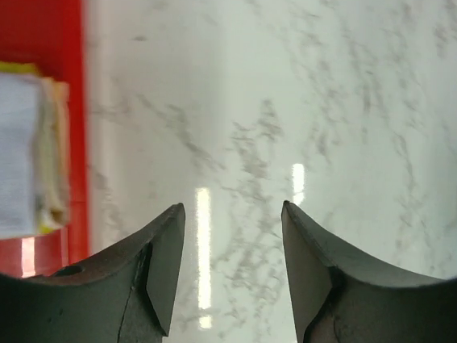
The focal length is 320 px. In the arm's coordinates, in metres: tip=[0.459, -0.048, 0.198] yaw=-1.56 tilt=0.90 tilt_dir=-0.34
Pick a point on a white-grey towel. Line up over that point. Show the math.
White-grey towel: at (6, 99)
Where the gripper would land: (160, 179)
Error right in the image ≈ -0.117 m
Error up in the image ≈ 0.064 m
Image right, in the arm's axes = (cos(yaw), sin(yaw)) = (cos(-1.56), sin(-1.56)) = (0.011, -1.000)
Image up, in the arm's axes = (-sin(yaw), cos(yaw)) = (1.000, 0.011)
Move = error right × image right + error up × image up = -0.117 × (0.011, -1.000) + 0.064 × (1.000, 0.011) = (0.063, 0.118) m
New position = tip + move = (0.459, -0.048) + (0.063, 0.118) = (0.522, 0.070) m
Distance to move = √(0.063² + 0.118²) = 0.134 m
Already lined up (within 0.02 m)? 0.134 ≥ 0.02, so no
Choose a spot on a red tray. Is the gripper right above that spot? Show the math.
Red tray: at (27, 15)
Where the gripper would land: (160, 179)
Error right in the image ≈ -0.111 m
Error up in the image ≈ 0.142 m
Image right, in the arm's axes = (cos(yaw), sin(yaw)) = (cos(-1.56), sin(-1.56)) = (0.011, -1.000)
Image up, in the arm's axes = (-sin(yaw), cos(yaw)) = (1.000, 0.011)
Move = error right × image right + error up × image up = -0.111 × (0.011, -1.000) + 0.142 × (1.000, 0.011) = (0.141, 0.113) m
New position = tip + move = (0.459, -0.048) + (0.141, 0.113) = (0.600, 0.065) m
Distance to move = √(0.141² + 0.113²) = 0.181 m
Lined up (within 0.02 m)? 0.181 ≥ 0.02, so no
